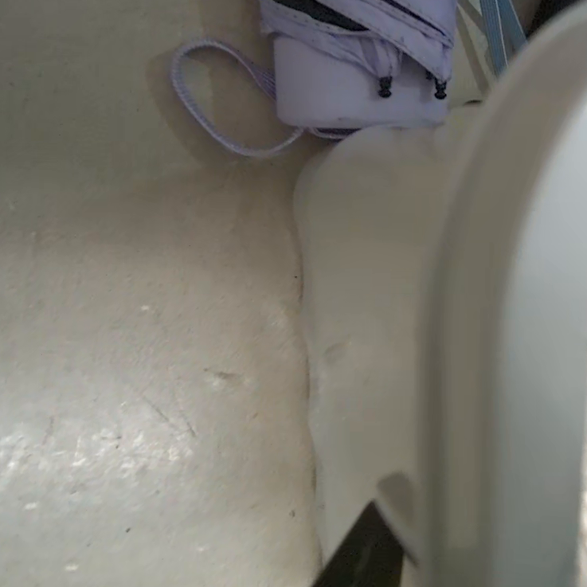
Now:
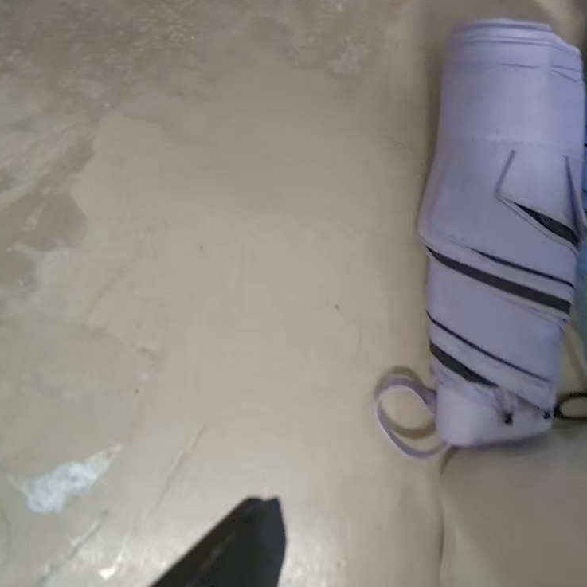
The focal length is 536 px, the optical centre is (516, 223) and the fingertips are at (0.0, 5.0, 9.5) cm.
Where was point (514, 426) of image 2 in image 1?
[394, 104]
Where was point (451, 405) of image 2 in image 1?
[296, 65]
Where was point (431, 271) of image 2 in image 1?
out of view
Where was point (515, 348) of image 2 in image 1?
out of view
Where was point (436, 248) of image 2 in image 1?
out of view
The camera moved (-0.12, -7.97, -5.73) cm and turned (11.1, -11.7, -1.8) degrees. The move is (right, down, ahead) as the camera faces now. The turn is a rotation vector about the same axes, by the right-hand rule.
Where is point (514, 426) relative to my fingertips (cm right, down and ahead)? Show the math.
Match in image 1: (394, 104)
Lens distortion: small, but non-square pixels can throw off triangulation
Depth by eye ~ 21.7 cm
Right of the camera ~ -0.1 cm
Down from the camera ~ 7.7 cm
From the fingertips = (right, down, depth) - fingertips = (-0.1, 7.7, 21.7) - (0.0, 5.0, 9.5) = (-0.1, 2.7, 12.2) cm
Would closing now pinch that exact spot? no
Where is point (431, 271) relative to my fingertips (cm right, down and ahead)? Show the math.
Match in image 1: out of view, so can't triangulate
Depth by eye ~ 21.7 cm
Right of the camera = (x - centre x) * depth / focal length = (431 - 516) * 21.7 / 536 = -3.4 cm
Down from the camera = (y - centre y) * depth / focal length = (271 - 223) * 21.7 / 536 = 1.9 cm
From the fingertips = (right, down, depth) - fingertips = (-3.4, 1.9, 21.7) - (0.0, 5.0, 9.5) = (-3.4, -3.1, 12.2) cm
Would closing now pinch that exact spot? no
